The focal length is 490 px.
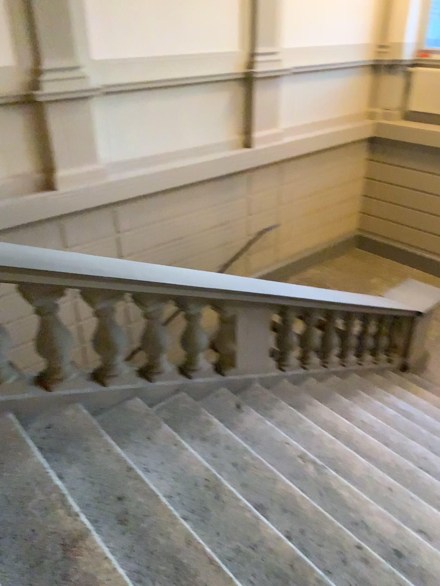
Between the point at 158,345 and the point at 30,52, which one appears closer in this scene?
the point at 158,345

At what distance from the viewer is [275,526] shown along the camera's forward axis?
225 centimetres

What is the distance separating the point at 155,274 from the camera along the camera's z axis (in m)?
2.71

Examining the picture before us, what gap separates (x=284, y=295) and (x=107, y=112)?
2.76m

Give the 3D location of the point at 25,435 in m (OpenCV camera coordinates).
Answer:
(-0.86, 0.66, 2.16)

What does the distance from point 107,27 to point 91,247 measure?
2073mm

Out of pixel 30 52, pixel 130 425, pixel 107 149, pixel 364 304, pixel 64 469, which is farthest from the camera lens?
pixel 107 149

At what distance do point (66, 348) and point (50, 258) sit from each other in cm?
48

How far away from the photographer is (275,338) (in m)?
3.83

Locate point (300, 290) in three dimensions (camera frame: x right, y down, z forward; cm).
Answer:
(57, 3, 343)

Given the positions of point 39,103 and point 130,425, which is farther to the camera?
point 39,103

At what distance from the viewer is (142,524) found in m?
1.94

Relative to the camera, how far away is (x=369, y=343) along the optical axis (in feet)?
14.7

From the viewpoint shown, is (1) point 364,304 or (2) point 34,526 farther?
(1) point 364,304

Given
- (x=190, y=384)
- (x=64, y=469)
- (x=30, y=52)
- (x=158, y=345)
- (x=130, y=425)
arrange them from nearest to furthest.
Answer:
1. (x=64, y=469)
2. (x=130, y=425)
3. (x=158, y=345)
4. (x=190, y=384)
5. (x=30, y=52)

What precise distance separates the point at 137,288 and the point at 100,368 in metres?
0.51

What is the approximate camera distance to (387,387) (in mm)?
4602

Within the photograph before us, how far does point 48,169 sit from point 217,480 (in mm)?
3566

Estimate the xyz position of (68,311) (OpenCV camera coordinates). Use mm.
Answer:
(-717, 118, 2316)

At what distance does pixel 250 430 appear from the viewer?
3.03 m

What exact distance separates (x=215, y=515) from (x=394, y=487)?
1.25 m

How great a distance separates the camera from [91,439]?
7.60ft

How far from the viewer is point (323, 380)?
4.18m
